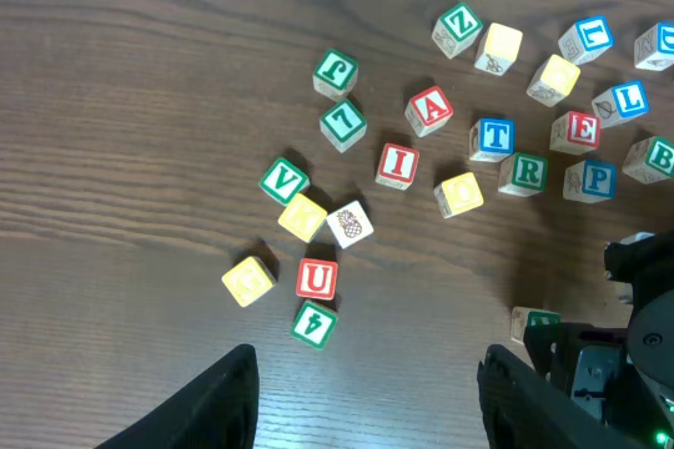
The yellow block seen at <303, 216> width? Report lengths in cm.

Approx. 3.1 cm.

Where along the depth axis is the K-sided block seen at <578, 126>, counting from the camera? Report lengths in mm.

Approx. 359 mm.

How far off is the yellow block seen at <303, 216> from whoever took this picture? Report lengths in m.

Approx. 0.332 m.

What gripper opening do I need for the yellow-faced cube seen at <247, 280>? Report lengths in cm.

Approx. 3.3 cm.

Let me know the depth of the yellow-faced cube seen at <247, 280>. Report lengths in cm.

Approx. 32.5 cm.

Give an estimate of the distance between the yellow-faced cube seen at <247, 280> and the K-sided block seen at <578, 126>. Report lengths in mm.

Approx. 315 mm.

